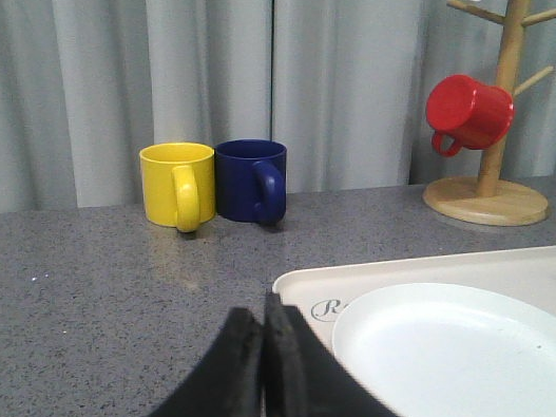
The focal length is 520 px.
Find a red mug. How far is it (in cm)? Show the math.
Location: (470, 111)
Edges: (463, 75), (477, 148)
Size in pixels = √((477 − 463)² + (148 − 75)²) = 74 px
Physical size ≈ 8.6 cm
Depth = focal length × physical size / size in pixels = 520 × 8.6 / 74 = 60.4 cm
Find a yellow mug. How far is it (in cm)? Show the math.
Location: (177, 169)
Edges: (142, 188), (214, 186)
Size in pixels = √((214 − 142)² + (188 − 186)²) = 72 px
Physical size ≈ 8.5 cm
Depth = focal length × physical size / size in pixels = 520 × 8.5 / 72 = 61.4 cm
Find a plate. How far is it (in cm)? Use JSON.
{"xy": [475, 366], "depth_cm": 37.9}
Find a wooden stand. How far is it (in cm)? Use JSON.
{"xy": [484, 198], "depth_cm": 66.1}
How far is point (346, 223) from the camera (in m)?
0.624
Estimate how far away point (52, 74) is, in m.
0.634
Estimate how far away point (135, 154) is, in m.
0.687
